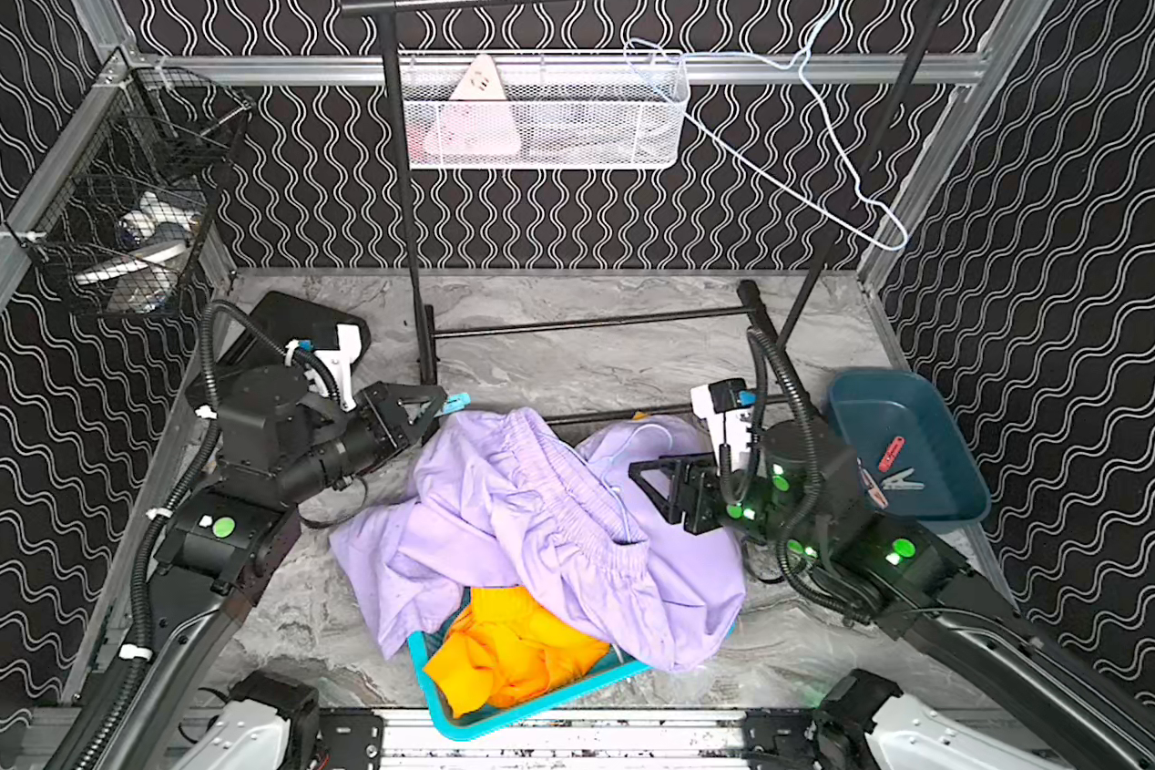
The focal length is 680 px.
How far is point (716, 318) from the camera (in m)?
1.164
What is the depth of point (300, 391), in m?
0.533
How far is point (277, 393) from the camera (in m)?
0.527
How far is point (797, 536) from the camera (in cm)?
58.1
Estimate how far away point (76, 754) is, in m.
0.413
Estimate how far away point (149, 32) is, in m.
0.927
